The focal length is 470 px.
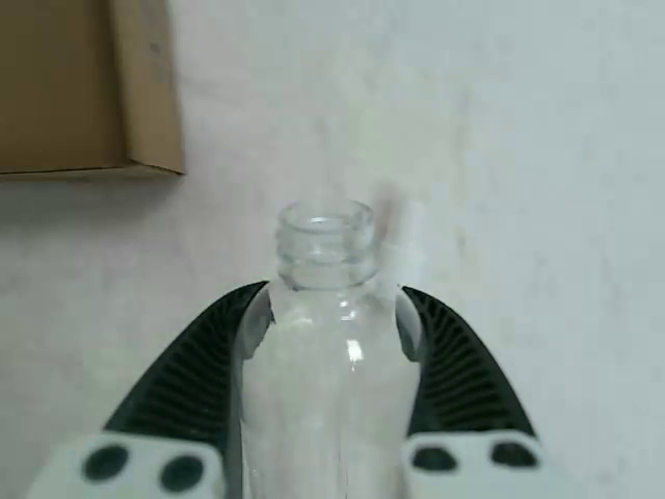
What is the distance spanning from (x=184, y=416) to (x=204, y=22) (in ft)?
0.667

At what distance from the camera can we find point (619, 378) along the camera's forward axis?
238 mm

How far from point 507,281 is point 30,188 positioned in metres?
0.244

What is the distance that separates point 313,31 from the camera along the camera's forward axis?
22.7cm

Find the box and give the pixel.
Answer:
(145, 94)

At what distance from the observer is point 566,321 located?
237 mm

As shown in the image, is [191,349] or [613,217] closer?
[191,349]

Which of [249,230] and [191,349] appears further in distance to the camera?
[249,230]

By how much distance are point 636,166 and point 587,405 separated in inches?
4.79

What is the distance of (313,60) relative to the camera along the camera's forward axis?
228 mm

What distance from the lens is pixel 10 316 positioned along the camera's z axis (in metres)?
0.239

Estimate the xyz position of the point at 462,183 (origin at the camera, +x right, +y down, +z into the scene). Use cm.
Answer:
(5.8, -3.3, 23.2)

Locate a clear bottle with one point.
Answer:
(324,343)

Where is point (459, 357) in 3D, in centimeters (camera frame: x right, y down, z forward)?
(2.5, 2.4, 10.4)

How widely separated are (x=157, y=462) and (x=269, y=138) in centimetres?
18.2

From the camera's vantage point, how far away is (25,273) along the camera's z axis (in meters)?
0.238

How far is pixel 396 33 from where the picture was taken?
22.6 cm

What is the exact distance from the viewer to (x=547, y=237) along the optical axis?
234 mm
